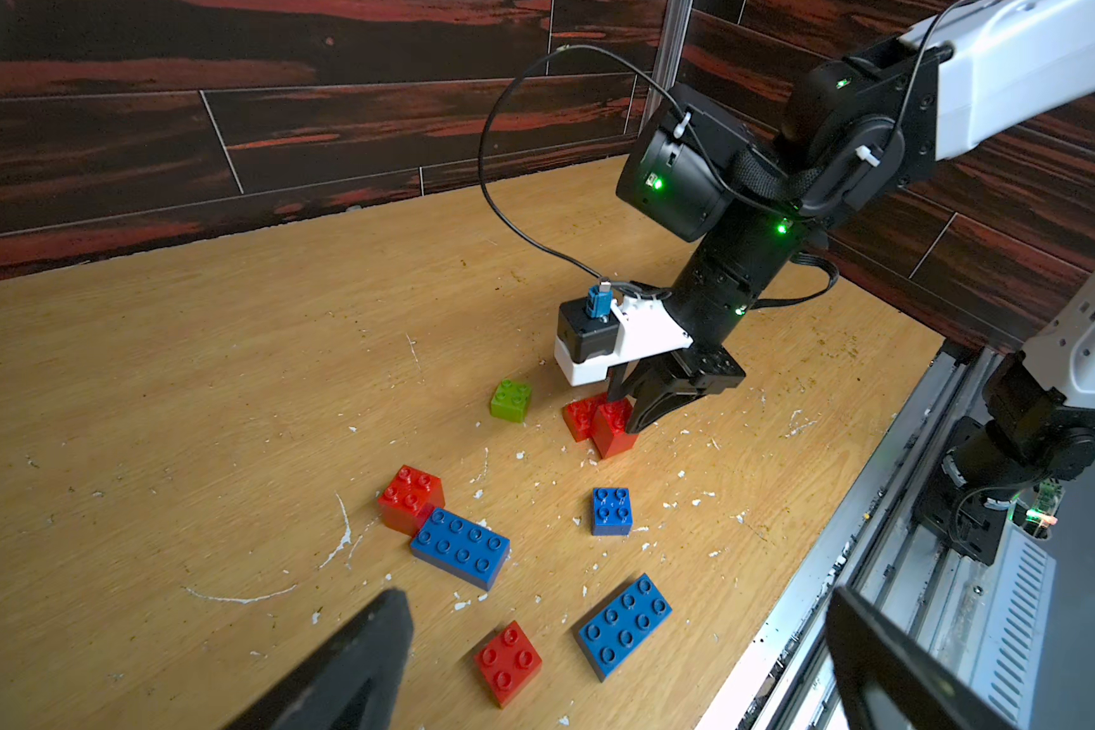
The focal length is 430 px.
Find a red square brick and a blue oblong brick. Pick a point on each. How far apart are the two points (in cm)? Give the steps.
Red square brick: at (410, 498), depth ≈ 30.9 cm
Blue oblong brick: at (623, 622), depth ≈ 29.7 cm
Difference in the image plane ≈ 17.2 cm
Depth difference = 30.9 − 29.7 = 1.2 cm
Straight-line distance = √(difference in the image plane² + depth difference²) = √(17.2² + 1.2²) = 17.2 cm
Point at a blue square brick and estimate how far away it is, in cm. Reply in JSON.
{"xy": [611, 511], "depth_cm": 34.9}
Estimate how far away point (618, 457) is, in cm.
41.0
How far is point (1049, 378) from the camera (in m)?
0.35
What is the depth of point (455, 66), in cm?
60.4
